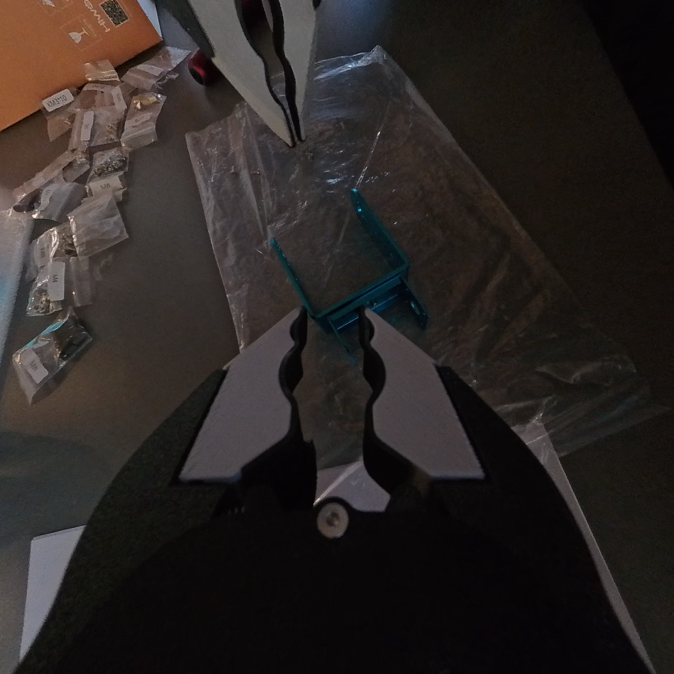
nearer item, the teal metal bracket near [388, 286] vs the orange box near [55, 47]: The teal metal bracket
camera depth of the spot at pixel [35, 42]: 26.0 cm
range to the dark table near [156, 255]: 21.1 cm
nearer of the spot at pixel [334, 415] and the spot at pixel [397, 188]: The spot at pixel [334, 415]
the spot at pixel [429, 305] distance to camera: 15.7 cm
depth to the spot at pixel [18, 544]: 16.8 cm
